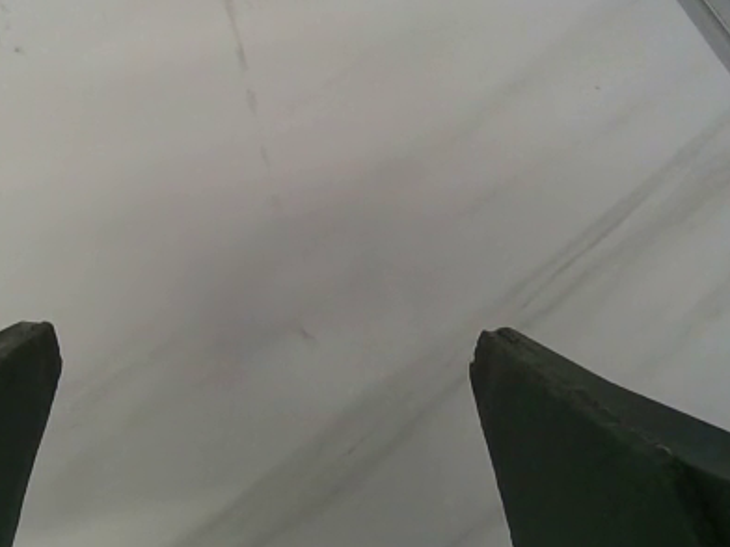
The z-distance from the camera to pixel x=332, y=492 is 19 cm.
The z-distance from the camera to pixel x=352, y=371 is 20 cm.
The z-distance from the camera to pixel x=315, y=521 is 18 cm.
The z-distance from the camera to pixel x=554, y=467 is 12 cm.
